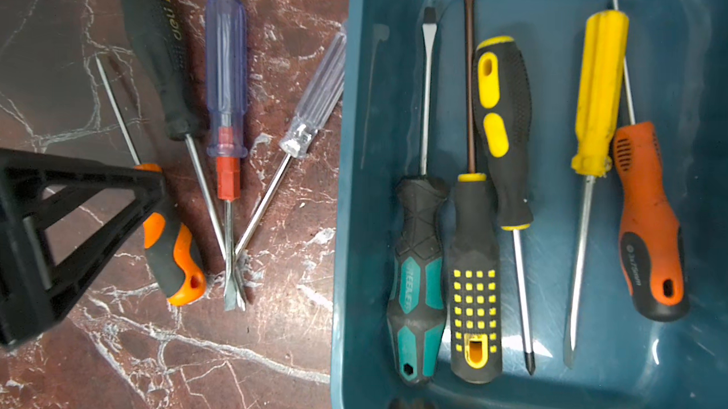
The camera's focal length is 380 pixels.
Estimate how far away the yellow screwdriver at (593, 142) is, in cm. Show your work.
Real span ≈ 16.1 cm
Edge pixels: (570, 367), (608, 10)
Span in pixels = sqrt((608 - 570)^2 + (367 - 10)^2) = 359 px
Depth = focal length * real span / span in pixels = 380 * 16.1 / 359 = 17.0 cm
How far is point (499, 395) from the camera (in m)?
0.205
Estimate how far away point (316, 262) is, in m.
0.225
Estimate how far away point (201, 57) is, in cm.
22.7
